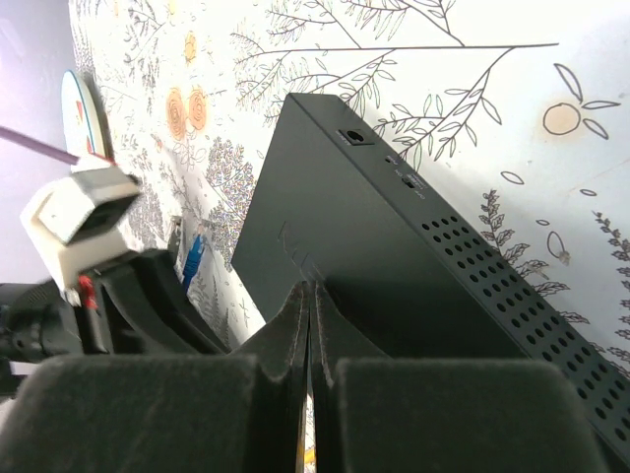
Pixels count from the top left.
Find the depth of pixel (217, 288). (Unit: metres) Number only.
=> 0.292
closest to cam between pixel (276, 57) and pixel (548, 340)?
=> pixel (548, 340)
Pixel (355, 15): less than 0.08 m from camera?
=> no
Taking depth into account, what's the distance between pixel (217, 288) and pixel (276, 57)? (Unit: metres) Number only.
=> 0.173
Camera-to-pixel (313, 100) range? (Unit: metres) Number only.
=> 0.144
Pixel (587, 53) — depth? (Unit: metres) Number only.
=> 0.092
the depth at pixel (519, 408)? (Unit: metres) Number only.
=> 0.031
